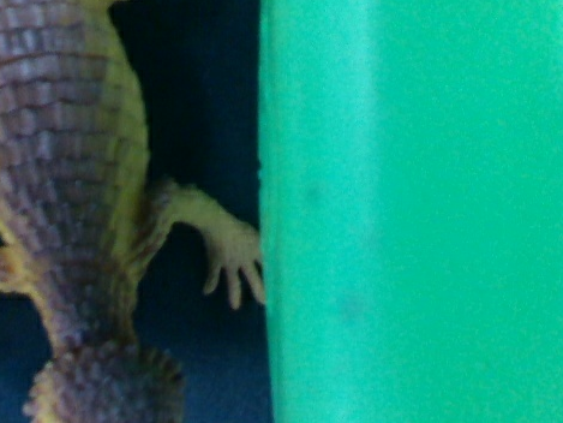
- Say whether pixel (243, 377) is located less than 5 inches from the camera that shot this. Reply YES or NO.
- NO.
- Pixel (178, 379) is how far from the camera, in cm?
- 15.7 centimeters.
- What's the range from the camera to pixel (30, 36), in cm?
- 16.0 centimeters.
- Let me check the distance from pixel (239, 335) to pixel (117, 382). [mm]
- 53 millimeters.
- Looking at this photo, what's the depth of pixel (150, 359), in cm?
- 15.2 centimeters.
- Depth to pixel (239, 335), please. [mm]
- 195 millimeters.
